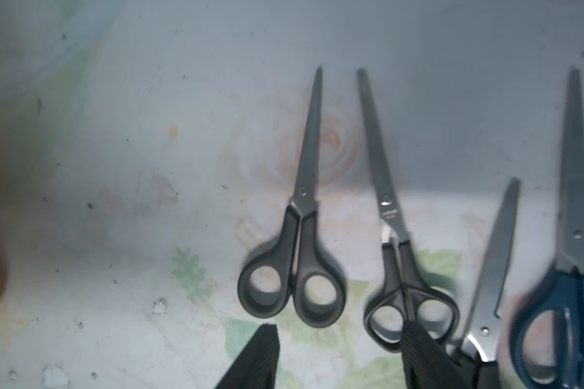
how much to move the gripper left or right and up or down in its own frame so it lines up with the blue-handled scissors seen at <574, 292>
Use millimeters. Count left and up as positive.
[-135, -29]
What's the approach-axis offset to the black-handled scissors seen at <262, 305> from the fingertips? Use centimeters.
5.3
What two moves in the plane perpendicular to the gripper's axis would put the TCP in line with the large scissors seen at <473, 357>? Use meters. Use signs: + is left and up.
[-0.086, -0.072]
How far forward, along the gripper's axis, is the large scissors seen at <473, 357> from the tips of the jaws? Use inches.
1.4
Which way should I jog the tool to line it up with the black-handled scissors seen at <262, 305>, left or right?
left
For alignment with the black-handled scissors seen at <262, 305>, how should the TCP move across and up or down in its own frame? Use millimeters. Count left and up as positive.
[44, -53]
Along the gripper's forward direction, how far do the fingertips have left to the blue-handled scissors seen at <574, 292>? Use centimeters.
4.3
